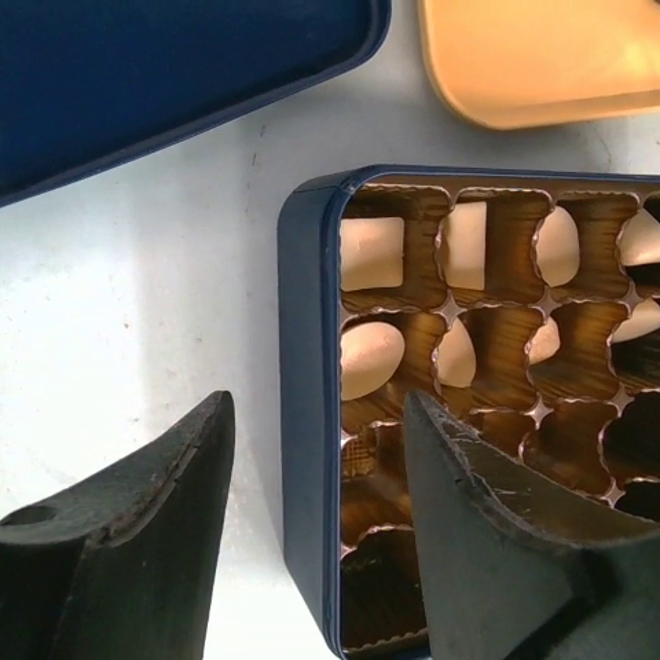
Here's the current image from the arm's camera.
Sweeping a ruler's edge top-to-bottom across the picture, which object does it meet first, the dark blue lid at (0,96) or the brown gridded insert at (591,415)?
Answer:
The dark blue lid
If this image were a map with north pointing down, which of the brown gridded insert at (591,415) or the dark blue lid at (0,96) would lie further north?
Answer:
The brown gridded insert
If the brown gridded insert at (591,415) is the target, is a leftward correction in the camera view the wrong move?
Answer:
Yes
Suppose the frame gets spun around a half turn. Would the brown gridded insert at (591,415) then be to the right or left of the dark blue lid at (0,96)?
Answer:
Left
